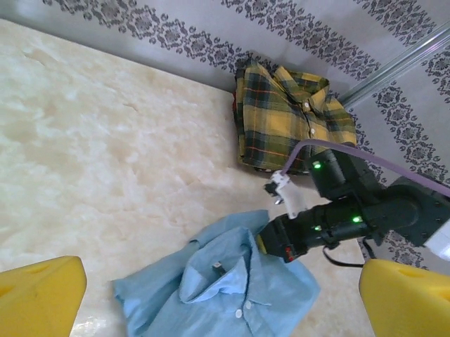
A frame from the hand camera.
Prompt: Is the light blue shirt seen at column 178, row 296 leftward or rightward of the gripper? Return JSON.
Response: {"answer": "left"}

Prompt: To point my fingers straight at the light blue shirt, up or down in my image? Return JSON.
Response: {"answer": "down"}

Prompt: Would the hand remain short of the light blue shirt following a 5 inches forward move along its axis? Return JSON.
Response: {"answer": true}

